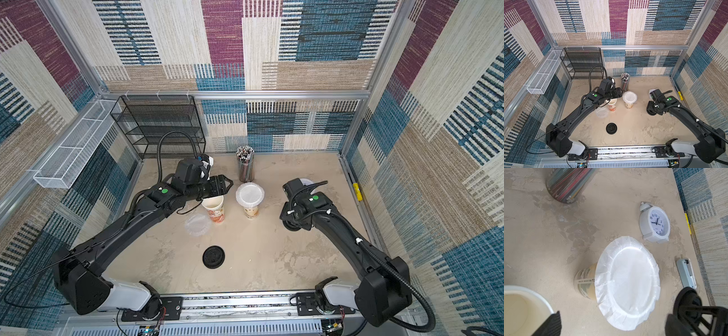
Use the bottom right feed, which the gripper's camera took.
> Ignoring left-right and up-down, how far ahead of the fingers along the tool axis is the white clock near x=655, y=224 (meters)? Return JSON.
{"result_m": 0.399}
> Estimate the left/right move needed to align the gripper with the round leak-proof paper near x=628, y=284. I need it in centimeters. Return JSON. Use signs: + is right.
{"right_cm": 1.9}
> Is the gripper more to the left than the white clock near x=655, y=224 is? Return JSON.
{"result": true}
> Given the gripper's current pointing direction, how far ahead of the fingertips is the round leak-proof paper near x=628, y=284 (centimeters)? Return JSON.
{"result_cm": 9.1}
